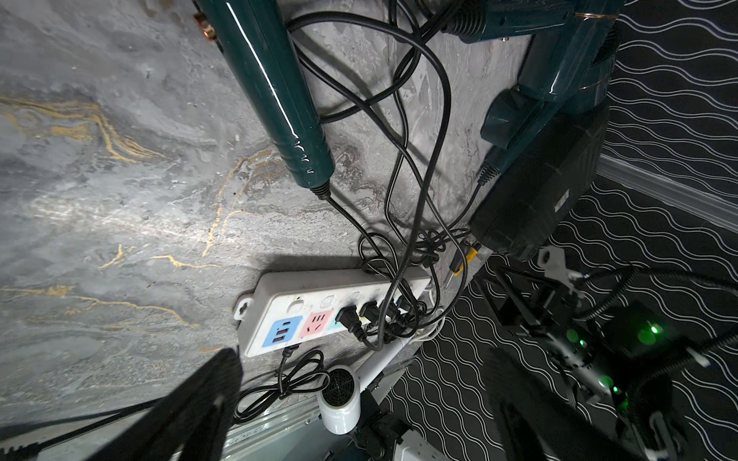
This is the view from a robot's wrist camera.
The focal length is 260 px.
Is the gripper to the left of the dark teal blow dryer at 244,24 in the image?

no

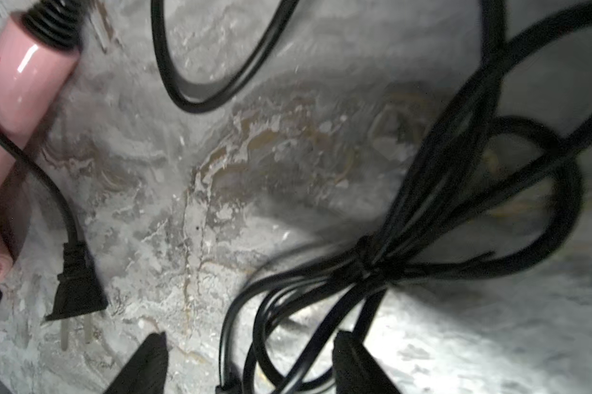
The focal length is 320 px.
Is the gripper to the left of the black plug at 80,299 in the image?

no

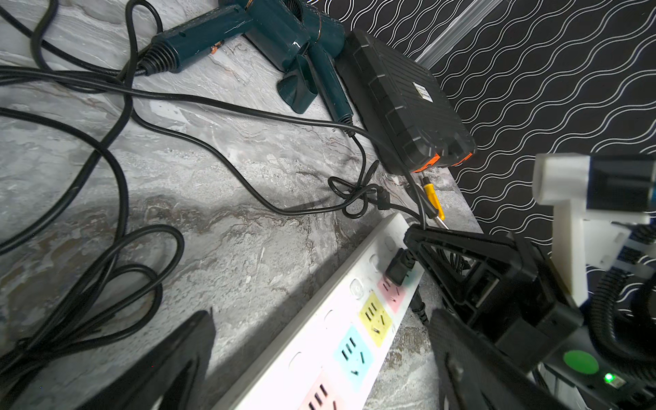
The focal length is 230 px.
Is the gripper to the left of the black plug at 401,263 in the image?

yes

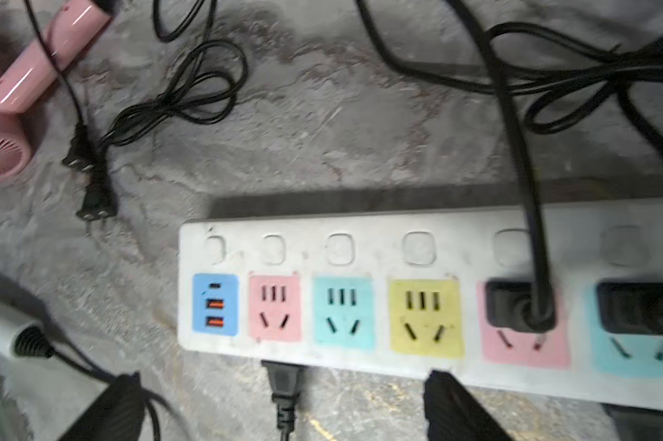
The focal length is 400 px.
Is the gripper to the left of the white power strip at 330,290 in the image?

yes

